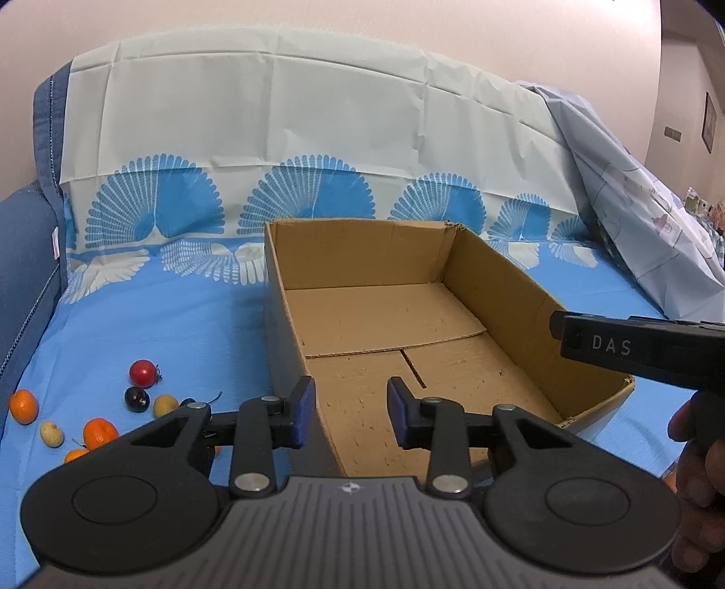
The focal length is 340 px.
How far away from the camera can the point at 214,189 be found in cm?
54.0

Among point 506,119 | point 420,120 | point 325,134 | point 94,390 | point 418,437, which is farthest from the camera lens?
point 506,119

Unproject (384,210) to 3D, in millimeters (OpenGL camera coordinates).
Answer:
(64, 196, -688)

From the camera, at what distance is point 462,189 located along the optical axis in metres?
0.728

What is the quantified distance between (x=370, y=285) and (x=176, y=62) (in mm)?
529

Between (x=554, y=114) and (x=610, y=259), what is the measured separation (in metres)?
0.500

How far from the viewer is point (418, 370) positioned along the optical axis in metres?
0.371

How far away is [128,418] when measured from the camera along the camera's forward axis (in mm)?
277

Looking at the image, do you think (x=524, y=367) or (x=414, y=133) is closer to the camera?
(x=524, y=367)

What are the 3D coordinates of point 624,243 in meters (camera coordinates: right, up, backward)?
(0.846, 0.188, -0.788)

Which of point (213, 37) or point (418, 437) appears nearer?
point (418, 437)

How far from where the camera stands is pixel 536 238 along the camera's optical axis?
2.924 ft

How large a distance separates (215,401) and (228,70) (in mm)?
542

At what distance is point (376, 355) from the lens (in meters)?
0.383

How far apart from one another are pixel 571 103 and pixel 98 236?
49.91 inches

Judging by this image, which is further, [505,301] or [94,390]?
[505,301]

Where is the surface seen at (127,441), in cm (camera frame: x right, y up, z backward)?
(-5.7, -3.4, -6.5)

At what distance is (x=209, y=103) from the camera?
0.477m

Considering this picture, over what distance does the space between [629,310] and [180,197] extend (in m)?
1.008

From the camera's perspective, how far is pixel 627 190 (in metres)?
0.715

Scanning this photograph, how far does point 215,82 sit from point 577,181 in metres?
1.045

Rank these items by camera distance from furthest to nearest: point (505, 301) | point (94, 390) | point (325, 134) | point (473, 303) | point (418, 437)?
point (325, 134) > point (473, 303) > point (505, 301) > point (94, 390) > point (418, 437)

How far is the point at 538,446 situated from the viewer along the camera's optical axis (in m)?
0.075
